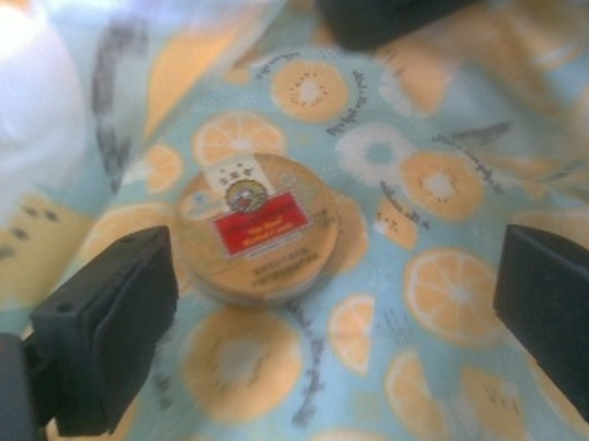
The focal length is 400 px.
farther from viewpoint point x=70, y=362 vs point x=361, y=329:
point x=361, y=329
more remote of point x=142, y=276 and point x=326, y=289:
point x=326, y=289
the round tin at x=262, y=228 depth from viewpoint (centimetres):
16.7
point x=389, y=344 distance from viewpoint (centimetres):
16.6
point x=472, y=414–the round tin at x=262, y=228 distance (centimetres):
11.1
